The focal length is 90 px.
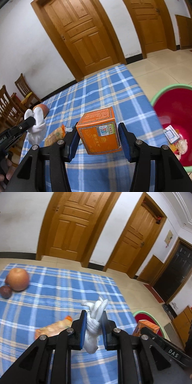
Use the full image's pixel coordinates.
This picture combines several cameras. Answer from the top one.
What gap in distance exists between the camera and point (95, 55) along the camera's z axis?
162.8cm

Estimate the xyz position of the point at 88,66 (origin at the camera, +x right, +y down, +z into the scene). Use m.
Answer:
(-0.156, -0.586, 1.768)

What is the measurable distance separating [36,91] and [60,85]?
25.00 inches

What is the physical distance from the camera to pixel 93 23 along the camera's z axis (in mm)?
1231

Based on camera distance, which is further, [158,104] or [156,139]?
[158,104]

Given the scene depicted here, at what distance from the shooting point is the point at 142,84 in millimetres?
1034

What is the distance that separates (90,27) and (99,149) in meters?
1.741

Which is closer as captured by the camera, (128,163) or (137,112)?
(128,163)

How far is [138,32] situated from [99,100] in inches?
61.54

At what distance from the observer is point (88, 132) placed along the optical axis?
0.091 meters

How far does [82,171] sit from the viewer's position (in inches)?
5.48

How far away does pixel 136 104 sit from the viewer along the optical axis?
20.2cm

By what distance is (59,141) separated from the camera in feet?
0.242

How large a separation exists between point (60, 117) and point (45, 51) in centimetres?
150.0

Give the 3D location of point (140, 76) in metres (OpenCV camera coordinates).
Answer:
(0.622, -0.286, 1.159)

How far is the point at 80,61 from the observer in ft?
5.576

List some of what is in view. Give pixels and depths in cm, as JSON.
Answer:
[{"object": "orange box", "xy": [99, 130], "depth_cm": 8.9}]
